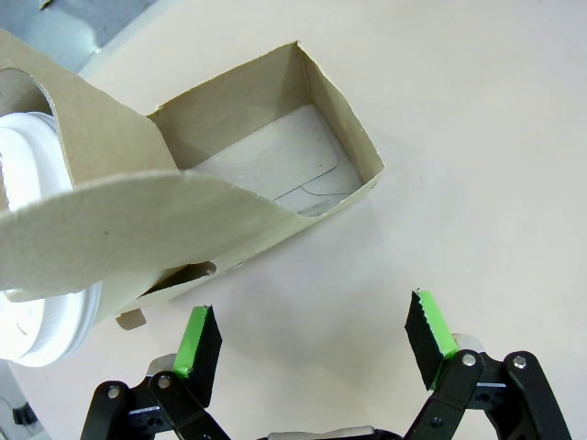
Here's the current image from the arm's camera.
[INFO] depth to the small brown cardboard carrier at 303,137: 24.5 cm
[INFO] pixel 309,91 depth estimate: 22.5 cm
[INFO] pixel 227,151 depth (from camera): 25.2 cm
